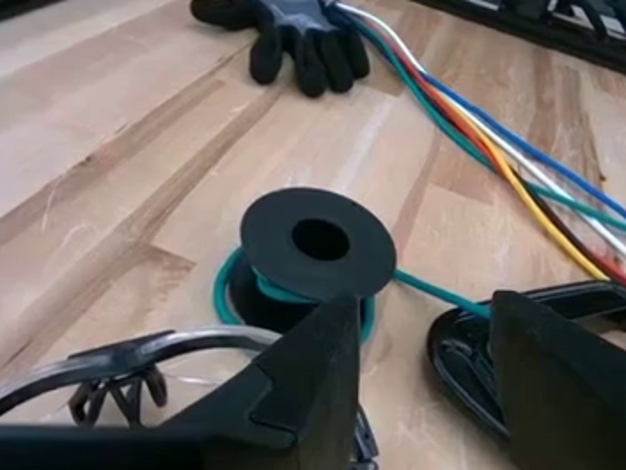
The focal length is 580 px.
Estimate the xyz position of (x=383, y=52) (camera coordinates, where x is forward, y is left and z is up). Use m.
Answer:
(0.514, -0.065, 0.166)

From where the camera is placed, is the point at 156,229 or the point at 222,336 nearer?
the point at 222,336

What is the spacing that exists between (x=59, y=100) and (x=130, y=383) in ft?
0.711

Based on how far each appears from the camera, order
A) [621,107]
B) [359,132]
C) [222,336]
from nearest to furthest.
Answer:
[222,336] < [359,132] < [621,107]

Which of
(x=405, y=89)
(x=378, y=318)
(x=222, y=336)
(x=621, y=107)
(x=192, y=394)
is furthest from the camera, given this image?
(x=621, y=107)

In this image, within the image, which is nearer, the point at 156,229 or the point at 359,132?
the point at 156,229

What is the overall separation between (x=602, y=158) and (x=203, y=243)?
34.4 centimetres

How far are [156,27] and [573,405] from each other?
18.32 inches

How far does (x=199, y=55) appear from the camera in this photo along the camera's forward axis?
0.441 metres

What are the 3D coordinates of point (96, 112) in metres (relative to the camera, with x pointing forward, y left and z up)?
(0.352, 0.129, 0.073)

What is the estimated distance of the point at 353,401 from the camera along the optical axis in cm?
9.1

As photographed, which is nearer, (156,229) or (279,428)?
(279,428)

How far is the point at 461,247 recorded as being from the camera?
0.325 metres

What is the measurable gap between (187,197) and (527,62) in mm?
446

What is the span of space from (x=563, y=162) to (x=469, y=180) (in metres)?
0.105

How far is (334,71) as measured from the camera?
44.3 centimetres

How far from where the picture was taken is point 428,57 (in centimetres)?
54.6

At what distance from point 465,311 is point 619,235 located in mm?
171

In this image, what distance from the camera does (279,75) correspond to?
44.3 centimetres

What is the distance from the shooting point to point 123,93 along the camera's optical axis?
37.6cm

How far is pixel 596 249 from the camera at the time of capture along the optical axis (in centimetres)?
34.9

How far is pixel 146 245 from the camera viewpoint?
0.275 m

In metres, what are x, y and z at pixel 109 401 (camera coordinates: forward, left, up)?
(0.213, 0.072, -0.060)
